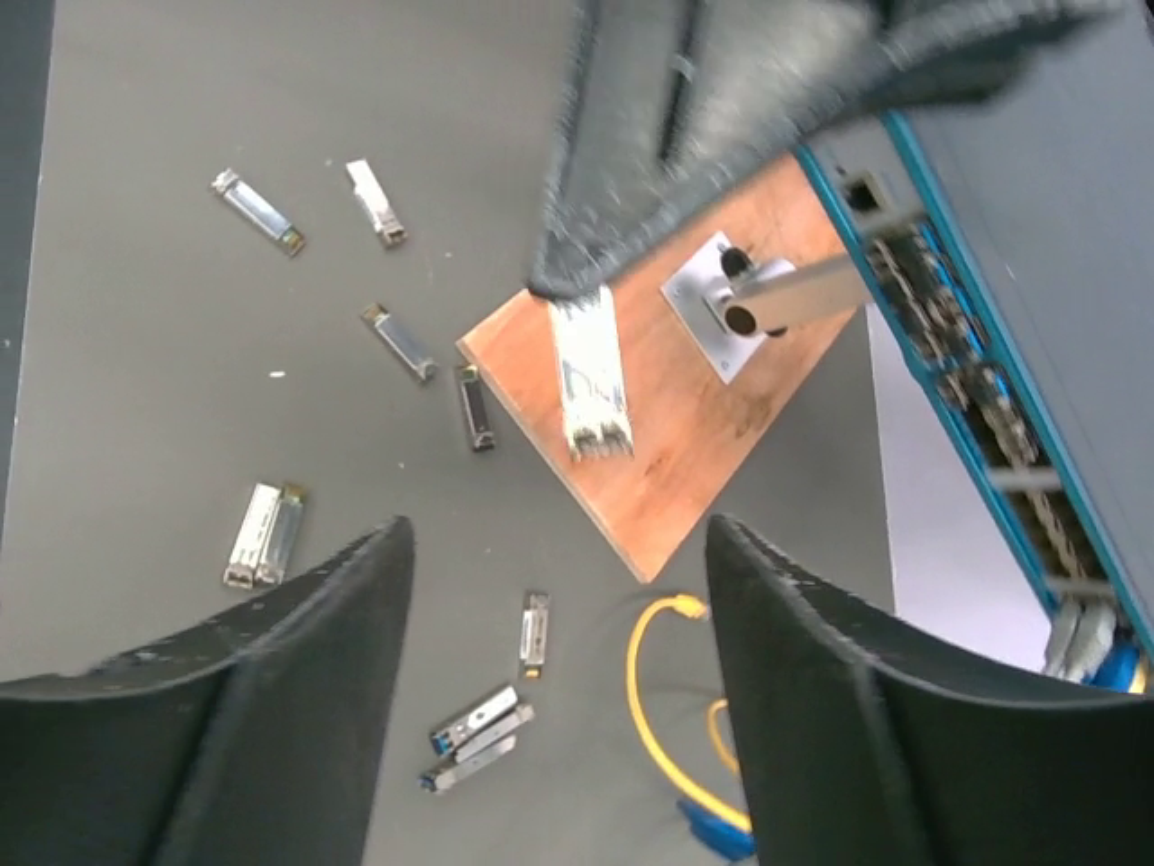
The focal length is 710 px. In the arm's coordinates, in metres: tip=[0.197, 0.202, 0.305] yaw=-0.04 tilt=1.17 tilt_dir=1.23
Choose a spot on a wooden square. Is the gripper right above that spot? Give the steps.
Wooden square: at (698, 424)
Where the gripper would land: (256, 561)
Offset right in the image ≈ 0.319 m
Offset up in the image ≈ 0.116 m
Image right, in the arm's axes = (cos(yaw), sin(yaw)) = (cos(-0.04), sin(-0.04)) = (0.999, -0.040)
Image up, in the arm's axes = (-sin(yaw), cos(yaw)) = (0.040, 0.999)
Move = offset right × image right + offset up × image up = 0.319 × (0.999, -0.040) + 0.116 × (0.040, 0.999) = (0.323, 0.103) m
Goal = tip + move = (0.197, 0.202) + (0.323, 0.103) = (0.520, 0.305) m
Length of the move = √(0.323² + 0.103²) = 0.339 m
Lined up (within 0.02 m)? 0.339 ≥ 0.02, so no
